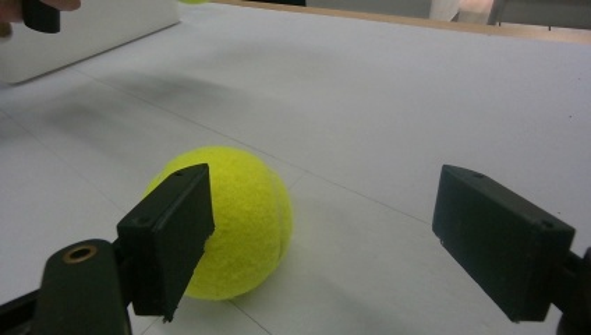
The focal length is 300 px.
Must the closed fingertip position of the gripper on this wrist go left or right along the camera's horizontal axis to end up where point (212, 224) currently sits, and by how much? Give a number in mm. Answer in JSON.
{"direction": "left", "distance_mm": 40}

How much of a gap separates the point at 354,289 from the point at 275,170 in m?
0.096

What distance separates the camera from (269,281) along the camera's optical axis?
0.493ft

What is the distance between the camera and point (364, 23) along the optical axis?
0.418m

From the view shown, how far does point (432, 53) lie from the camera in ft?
1.064

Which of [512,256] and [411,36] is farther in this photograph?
[411,36]

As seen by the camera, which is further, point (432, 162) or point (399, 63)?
point (399, 63)

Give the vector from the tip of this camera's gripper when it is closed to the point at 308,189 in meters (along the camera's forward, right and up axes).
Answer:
(0.082, 0.000, -0.007)

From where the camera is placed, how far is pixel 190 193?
3.10 inches

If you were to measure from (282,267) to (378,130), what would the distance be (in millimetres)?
132

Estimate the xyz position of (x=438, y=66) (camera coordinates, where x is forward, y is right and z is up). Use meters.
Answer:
(0.302, 0.144, 0.101)

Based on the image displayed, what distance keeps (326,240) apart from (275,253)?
0.044 m

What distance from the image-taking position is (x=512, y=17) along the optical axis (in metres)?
1.165

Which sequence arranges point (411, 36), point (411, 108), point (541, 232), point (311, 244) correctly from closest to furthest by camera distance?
point (541, 232) < point (311, 244) < point (411, 108) < point (411, 36)

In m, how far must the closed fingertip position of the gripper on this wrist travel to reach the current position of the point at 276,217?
0.026

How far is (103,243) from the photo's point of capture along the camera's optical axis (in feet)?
0.214

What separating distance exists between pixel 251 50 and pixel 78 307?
0.370 m

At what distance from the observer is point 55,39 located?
36.8 cm

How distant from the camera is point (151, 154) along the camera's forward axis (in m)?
0.238

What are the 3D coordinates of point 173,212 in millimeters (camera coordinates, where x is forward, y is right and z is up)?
(70, -28, -11)

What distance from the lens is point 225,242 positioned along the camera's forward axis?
114mm

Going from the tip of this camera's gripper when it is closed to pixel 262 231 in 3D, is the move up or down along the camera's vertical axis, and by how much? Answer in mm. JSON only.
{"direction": "down", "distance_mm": 19}

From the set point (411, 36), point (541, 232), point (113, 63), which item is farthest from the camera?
point (113, 63)

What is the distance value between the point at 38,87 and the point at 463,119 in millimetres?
452

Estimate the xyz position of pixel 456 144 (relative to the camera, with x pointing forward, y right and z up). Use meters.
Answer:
(0.213, 0.114, 0.016)

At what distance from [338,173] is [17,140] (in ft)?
0.950

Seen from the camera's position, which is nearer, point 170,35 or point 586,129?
point 586,129
